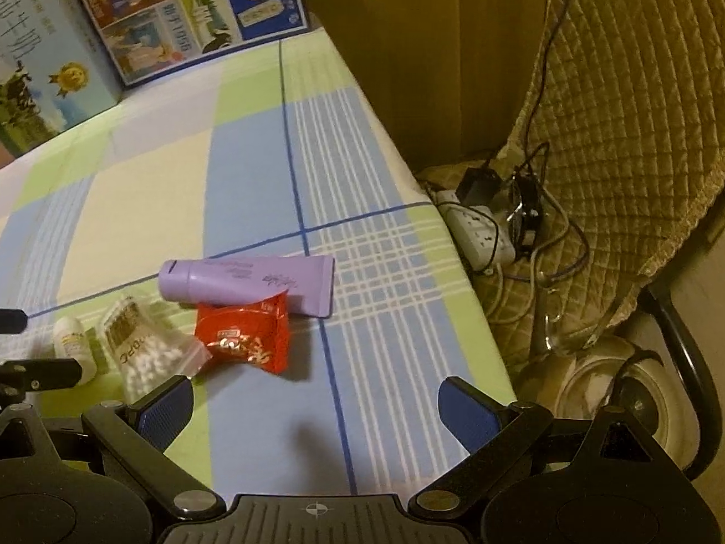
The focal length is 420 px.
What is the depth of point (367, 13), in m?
0.561
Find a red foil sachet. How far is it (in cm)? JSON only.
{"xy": [254, 332], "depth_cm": 22.2}
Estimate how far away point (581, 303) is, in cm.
53.6
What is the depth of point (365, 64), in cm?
63.7
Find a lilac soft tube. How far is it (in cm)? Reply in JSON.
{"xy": [220, 281], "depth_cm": 25.1}
